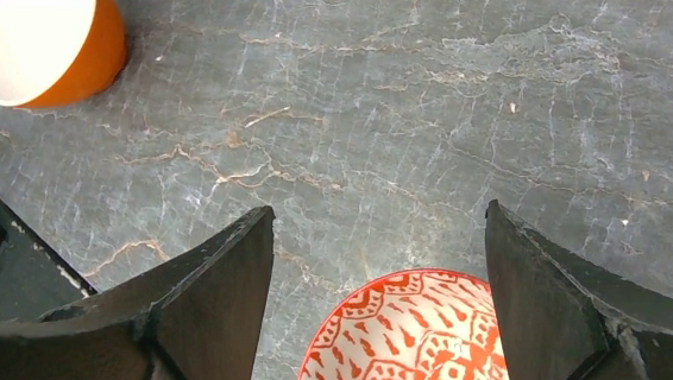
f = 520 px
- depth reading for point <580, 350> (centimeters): 7.6
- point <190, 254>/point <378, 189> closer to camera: point <190, 254>
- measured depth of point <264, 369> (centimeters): 29.6
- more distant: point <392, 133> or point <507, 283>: point <392, 133>
